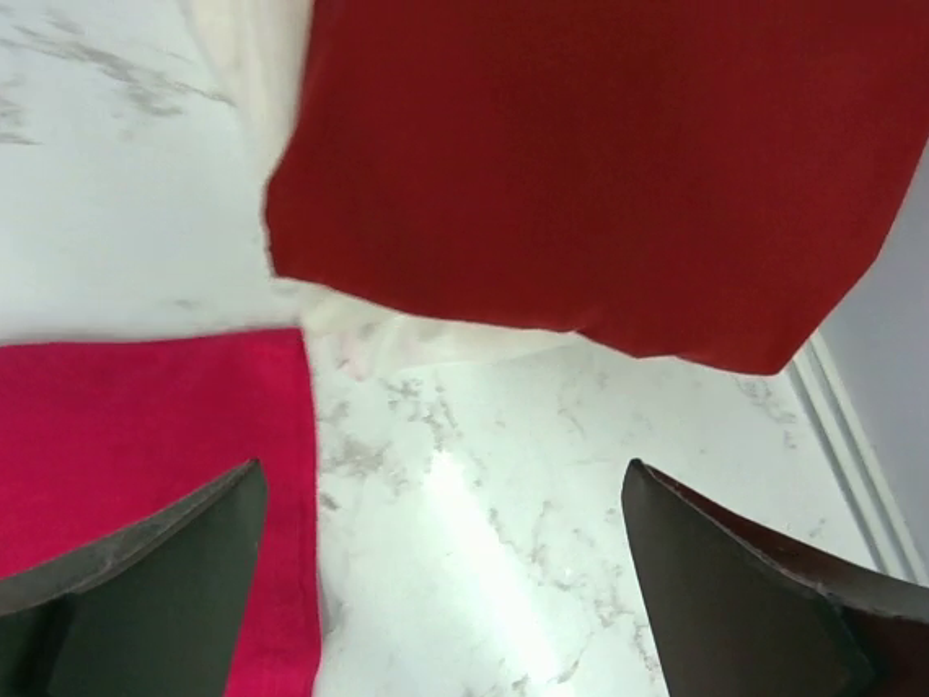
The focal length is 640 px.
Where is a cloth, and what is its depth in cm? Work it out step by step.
Position in the image: (672, 178)
Edge pixels: (269, 186), (906, 186)
Span in the image = 906 − 269 = 637 px
True span ≈ 24.7 cm
Distance from the camera = focal length × true span / span in the image = 640 × 24.7 / 637 = 24.8 cm
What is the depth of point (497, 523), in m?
0.36
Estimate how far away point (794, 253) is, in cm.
25.3
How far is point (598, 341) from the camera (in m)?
0.27
